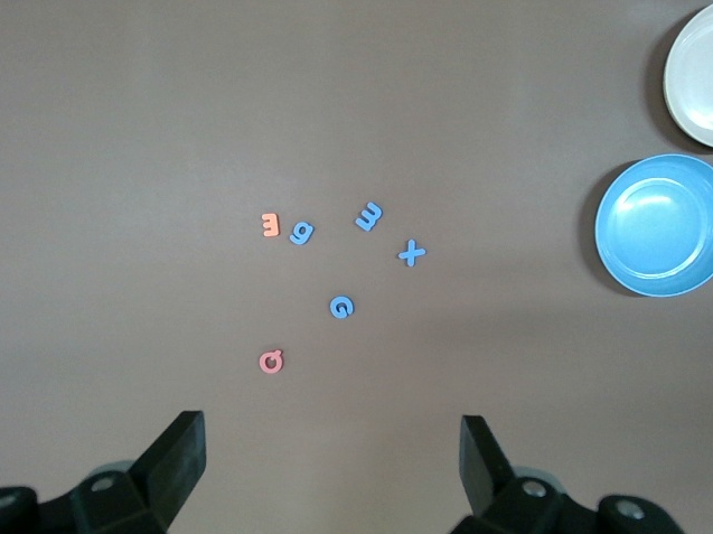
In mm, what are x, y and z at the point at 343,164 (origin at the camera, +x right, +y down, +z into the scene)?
(-19, -145, 615)

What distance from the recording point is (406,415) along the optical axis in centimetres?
64.8

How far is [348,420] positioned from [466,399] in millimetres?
179

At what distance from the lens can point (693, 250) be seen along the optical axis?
61.4 centimetres

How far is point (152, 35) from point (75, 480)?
67.2 cm

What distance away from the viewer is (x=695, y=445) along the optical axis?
647 mm

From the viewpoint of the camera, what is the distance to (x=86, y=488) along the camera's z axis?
0.341 feet

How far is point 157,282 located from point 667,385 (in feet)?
2.54

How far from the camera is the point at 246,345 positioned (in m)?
0.64

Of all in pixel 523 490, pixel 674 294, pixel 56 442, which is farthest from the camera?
pixel 56 442

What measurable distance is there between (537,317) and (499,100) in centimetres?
31.5

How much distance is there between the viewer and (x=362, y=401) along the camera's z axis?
0.65 m

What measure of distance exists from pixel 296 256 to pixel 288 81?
245mm

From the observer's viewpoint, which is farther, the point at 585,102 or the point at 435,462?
the point at 435,462

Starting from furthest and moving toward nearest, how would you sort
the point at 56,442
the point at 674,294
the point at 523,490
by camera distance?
the point at 56,442 > the point at 674,294 > the point at 523,490

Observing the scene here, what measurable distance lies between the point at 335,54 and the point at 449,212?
0.27 metres

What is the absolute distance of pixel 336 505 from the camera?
2.175 feet

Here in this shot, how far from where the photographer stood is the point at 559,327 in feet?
2.08

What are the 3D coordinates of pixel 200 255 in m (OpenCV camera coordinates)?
(-0.225, -0.016, 0.630)

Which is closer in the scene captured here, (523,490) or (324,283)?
(523,490)

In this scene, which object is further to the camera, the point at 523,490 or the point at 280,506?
the point at 280,506

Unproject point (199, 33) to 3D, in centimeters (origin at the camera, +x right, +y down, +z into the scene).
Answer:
(-21.7, -32.4, 60.1)

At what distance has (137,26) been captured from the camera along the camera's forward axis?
0.60 m
